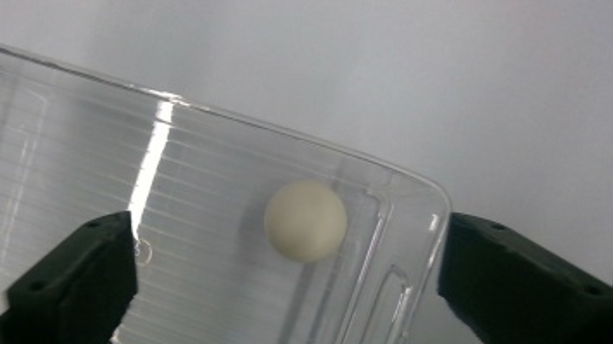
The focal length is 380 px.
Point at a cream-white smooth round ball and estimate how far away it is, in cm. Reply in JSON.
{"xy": [304, 220], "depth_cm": 17.4}
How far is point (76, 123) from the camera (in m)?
0.222
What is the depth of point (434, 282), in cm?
21.4
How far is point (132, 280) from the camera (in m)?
0.090
